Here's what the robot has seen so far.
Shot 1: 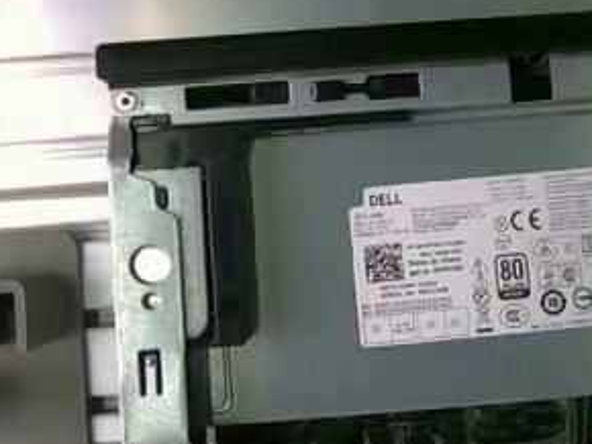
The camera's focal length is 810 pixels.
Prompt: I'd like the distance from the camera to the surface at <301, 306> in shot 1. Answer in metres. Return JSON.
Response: {"result_m": 0.218}

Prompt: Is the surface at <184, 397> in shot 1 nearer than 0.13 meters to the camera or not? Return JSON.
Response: {"result": false}

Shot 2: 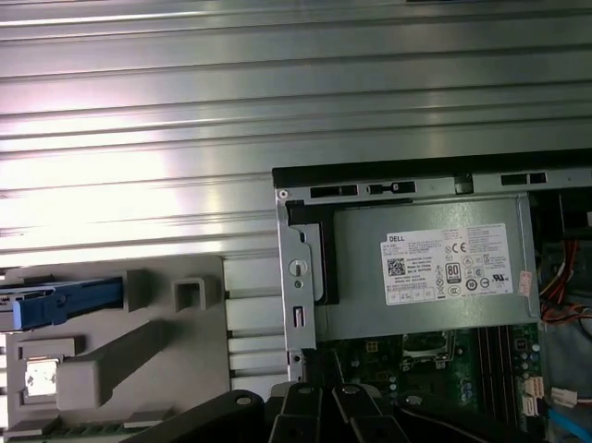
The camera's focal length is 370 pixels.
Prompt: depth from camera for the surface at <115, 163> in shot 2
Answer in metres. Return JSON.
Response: {"result_m": 0.376}

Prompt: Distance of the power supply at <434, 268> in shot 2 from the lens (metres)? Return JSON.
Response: {"result_m": 0.218}

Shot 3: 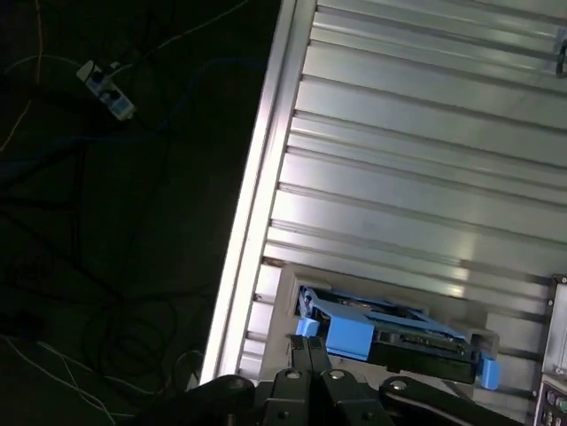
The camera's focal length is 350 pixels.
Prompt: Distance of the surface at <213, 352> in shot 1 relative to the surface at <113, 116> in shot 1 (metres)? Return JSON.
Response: {"result_m": 0.067}

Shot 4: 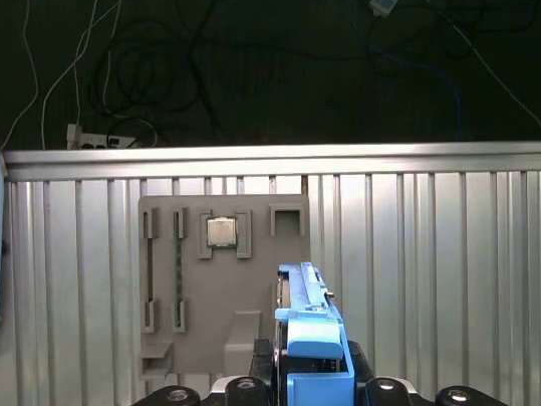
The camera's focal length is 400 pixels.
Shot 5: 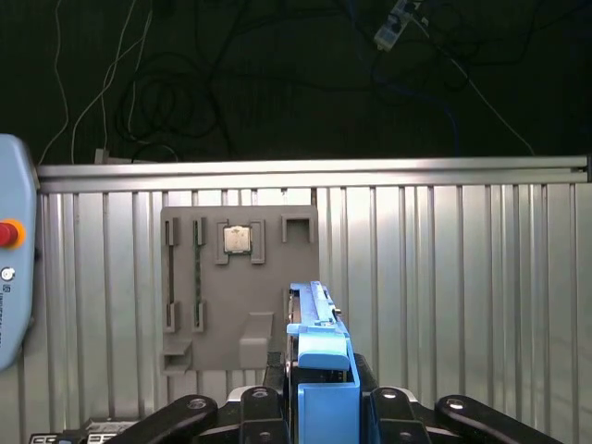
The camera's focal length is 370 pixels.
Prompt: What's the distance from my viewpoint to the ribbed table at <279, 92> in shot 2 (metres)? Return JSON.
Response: {"result_m": 0.383}

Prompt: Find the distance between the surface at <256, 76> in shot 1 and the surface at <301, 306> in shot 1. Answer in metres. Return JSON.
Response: {"result_m": 0.062}

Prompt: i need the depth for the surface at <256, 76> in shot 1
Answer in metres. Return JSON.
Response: {"result_m": 0.207}

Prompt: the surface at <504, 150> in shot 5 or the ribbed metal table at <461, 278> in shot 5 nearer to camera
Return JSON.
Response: {"result": "ribbed metal table at <461, 278> in shot 5"}

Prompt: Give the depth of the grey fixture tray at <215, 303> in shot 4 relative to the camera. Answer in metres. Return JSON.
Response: {"result_m": 0.484}

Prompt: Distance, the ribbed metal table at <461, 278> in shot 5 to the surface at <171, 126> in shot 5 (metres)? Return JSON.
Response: {"result_m": 1.151}

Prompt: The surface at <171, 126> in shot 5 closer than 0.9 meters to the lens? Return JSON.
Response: {"result": false}

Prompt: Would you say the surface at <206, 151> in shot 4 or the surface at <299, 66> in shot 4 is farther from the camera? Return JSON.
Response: {"result": "surface at <299, 66> in shot 4"}

